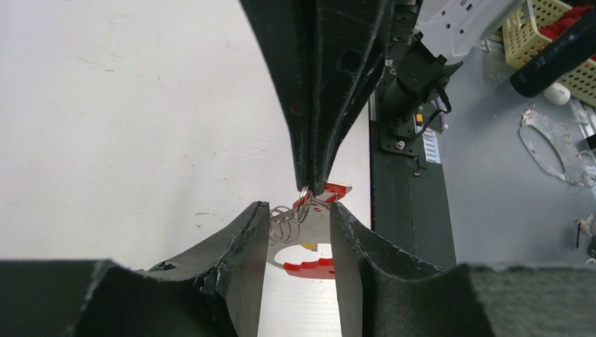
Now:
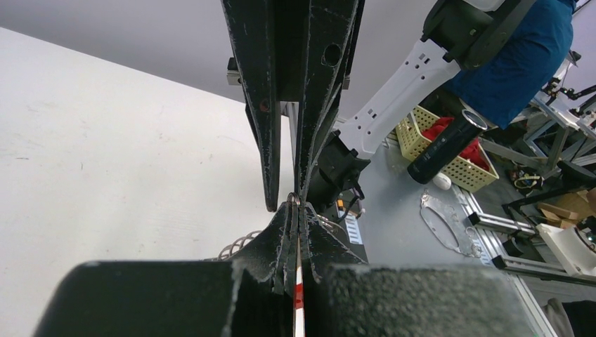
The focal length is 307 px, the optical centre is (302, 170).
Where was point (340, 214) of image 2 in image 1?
[417, 129]
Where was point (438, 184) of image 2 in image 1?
[551, 98]
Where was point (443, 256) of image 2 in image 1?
[540, 183]
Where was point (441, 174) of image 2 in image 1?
[557, 85]
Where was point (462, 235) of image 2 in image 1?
[573, 160]
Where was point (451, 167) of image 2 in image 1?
[575, 75]
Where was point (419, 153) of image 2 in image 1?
[531, 58]
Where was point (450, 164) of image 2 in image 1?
[574, 72]
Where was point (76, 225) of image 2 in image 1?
[157, 133]
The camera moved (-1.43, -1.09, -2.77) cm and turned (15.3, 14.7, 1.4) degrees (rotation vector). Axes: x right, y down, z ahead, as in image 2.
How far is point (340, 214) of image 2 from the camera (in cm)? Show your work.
Same point in image 1: (417, 129)
Lens distortion: small
Without the rotation = (417, 129) rotated by (-15.3, -14.7, -1.4) degrees = (333, 210)
Parallax in x = 333 − 340 = -7 px, too small to triangulate
Depth by eye ≈ 60.6 cm
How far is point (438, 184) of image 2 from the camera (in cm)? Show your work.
Same point in image 1: (551, 98)
Lens distortion: small
Without the rotation = (551, 98) rotated by (-15.3, -14.7, -1.4) degrees = (436, 182)
Parallax in x = 436 − 438 = -2 px, too small to triangulate
Depth by eye ≈ 84.5 cm
